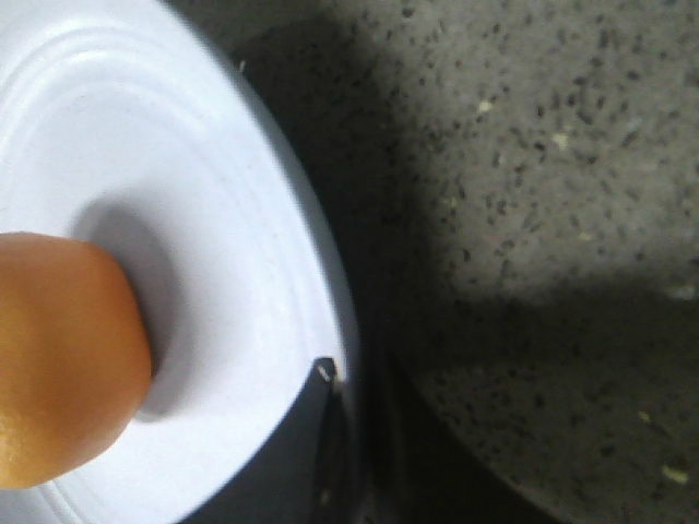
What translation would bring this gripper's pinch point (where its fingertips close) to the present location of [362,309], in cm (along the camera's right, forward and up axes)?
(0.1, 2.3, 1.6)

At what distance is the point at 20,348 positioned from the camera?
0.133 meters

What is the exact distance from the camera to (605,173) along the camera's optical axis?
97 millimetres

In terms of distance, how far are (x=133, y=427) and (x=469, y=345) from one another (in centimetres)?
11.5

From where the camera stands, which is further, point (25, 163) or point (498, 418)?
point (25, 163)

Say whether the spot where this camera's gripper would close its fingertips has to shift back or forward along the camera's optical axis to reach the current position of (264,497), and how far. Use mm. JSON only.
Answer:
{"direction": "back", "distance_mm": 50}

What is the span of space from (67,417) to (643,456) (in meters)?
0.131

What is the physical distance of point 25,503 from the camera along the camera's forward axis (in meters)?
0.212

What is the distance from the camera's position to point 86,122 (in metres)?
0.166

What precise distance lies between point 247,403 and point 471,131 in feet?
0.293

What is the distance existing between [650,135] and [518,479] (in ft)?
0.239

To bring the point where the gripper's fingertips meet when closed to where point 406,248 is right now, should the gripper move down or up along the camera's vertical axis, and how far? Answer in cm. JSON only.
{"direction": "up", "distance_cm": 3.2}

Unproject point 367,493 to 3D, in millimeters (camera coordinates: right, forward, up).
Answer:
(4, 94, -43)

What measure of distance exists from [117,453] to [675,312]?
0.556 ft

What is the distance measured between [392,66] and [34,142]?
0.131 metres

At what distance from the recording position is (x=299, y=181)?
0.108 meters

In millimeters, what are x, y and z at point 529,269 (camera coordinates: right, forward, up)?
(37, 108, -4)

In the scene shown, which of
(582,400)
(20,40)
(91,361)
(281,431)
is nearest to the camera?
(281,431)

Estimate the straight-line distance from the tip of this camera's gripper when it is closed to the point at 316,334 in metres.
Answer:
0.017

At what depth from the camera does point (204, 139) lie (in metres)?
0.137

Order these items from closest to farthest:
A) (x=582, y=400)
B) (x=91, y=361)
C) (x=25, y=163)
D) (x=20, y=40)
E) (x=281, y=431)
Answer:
(x=281, y=431) → (x=582, y=400) → (x=91, y=361) → (x=20, y=40) → (x=25, y=163)

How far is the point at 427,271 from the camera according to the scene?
125mm

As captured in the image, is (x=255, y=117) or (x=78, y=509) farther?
(x=78, y=509)

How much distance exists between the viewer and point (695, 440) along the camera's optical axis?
0.299ft

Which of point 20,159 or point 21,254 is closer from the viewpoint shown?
point 21,254

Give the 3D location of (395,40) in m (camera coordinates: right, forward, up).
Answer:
(0.011, 0.124, 0.048)

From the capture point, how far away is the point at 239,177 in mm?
133
